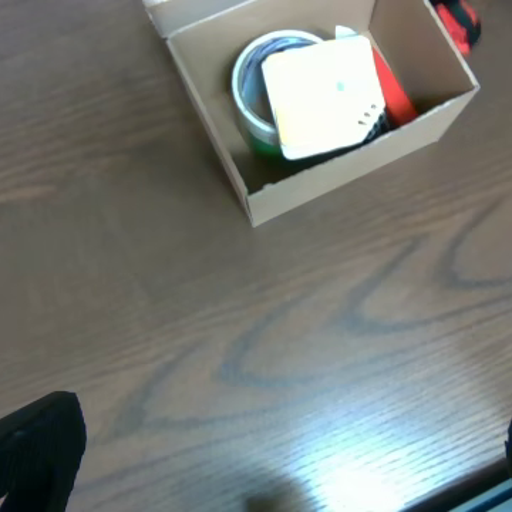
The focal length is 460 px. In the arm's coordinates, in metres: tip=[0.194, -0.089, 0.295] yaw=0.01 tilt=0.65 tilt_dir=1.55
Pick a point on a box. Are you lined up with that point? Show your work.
Box: at (206, 27)
Going straight down, the gripper lands at: (281, 363)
Error right in the picture ≈ -0.062 m
Error up in the picture ≈ 0.250 m
Picture right, in the arm's axes = (cos(yaw), sin(yaw)) = (cos(0.01), sin(0.01)) = (1.000, 0.010)
Picture up, in the arm's axes = (-sin(yaw), cos(yaw)) = (-0.010, 1.000)
Move = error right × picture right + error up × picture up = -0.062 × (1.000, 0.010) + 0.250 × (-0.010, 1.000) = (-0.065, 0.249) m
New position = tip + move = (0.194, -0.089) + (-0.065, 0.249) = (0.129, 0.160) m
Length of the move = √((-0.065)² + 0.249²) = 0.257 m
Lined up (within 0.02 m)? 0.257 ≥ 0.02, so no
